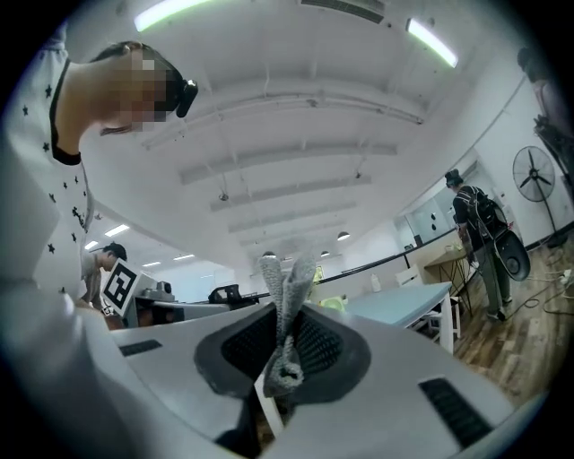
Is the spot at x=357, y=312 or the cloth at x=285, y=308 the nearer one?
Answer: The cloth at x=285, y=308 is the nearer one.
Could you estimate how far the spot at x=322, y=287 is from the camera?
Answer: Close to 1.23 metres.
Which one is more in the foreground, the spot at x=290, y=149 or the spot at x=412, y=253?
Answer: Looks like the spot at x=412, y=253.
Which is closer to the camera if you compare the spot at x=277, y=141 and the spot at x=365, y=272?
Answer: Closer: the spot at x=365, y=272
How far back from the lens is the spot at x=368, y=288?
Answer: About 1.21 metres.
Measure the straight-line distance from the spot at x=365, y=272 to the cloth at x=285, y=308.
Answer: Best guess: 1.49 metres.
